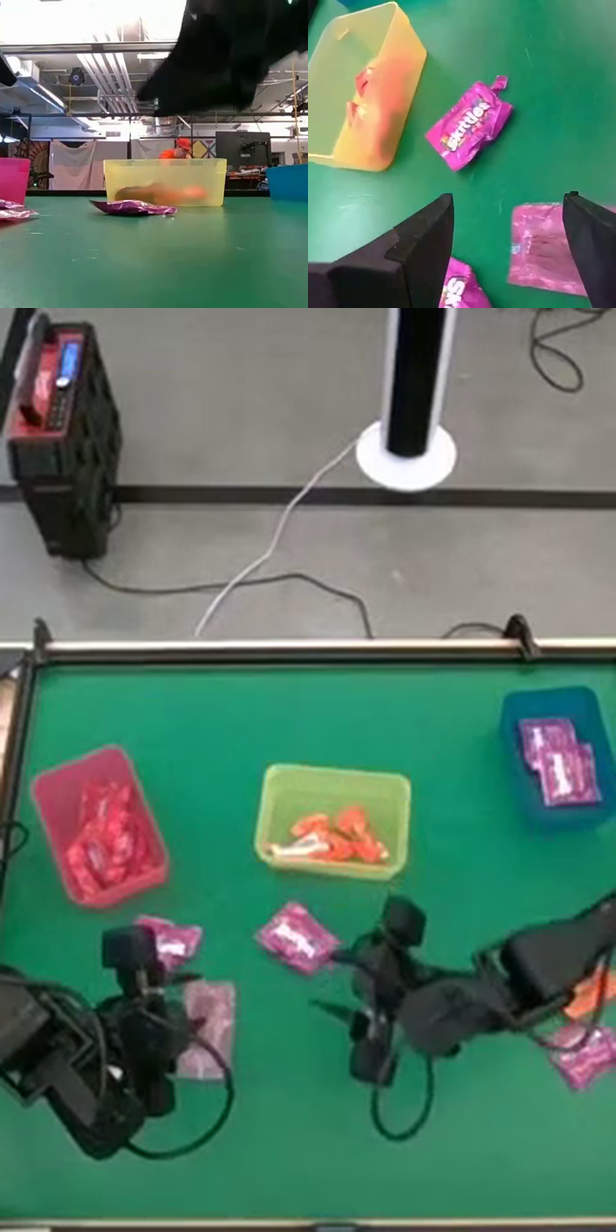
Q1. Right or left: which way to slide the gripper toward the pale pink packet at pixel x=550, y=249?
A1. For the pale pink packet at pixel x=550, y=249, it's right.

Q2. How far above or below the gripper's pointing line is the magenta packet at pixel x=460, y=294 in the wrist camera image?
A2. It's 11.3 centimetres down.

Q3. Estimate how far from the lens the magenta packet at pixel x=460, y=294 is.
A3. The depth is 20.7 centimetres.

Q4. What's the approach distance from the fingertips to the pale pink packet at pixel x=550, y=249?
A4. About 7.0 centimetres.

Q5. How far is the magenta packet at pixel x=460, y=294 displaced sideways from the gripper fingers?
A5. Around 2.8 centimetres to the left.

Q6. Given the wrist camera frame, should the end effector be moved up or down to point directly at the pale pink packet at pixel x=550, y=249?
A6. It has to go down to point at the pale pink packet at pixel x=550, y=249.

